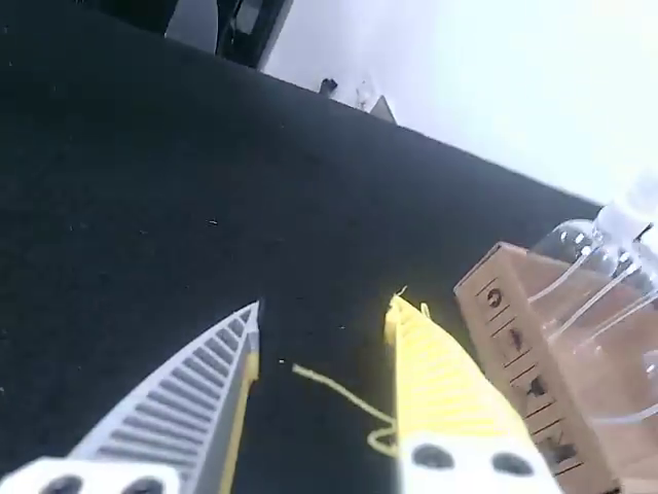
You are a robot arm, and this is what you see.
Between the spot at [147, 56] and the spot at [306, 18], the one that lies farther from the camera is the spot at [306, 18].
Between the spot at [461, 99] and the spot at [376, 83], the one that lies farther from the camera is the spot at [376, 83].
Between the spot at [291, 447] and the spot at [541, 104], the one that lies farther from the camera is the spot at [541, 104].
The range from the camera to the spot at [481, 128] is 105.1 cm.
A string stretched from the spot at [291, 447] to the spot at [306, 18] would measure 171.1 cm.
